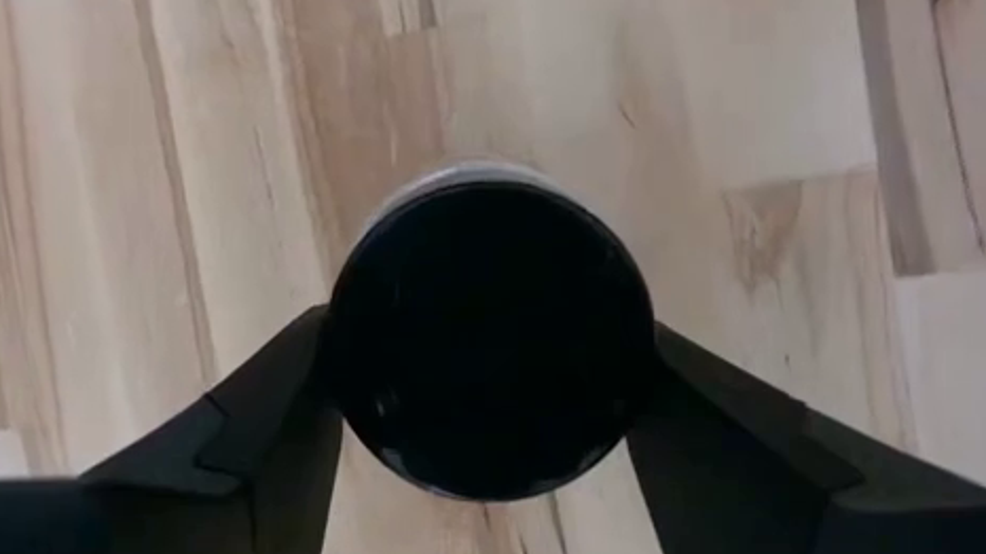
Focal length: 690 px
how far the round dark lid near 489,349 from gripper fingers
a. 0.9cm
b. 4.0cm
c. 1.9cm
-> c
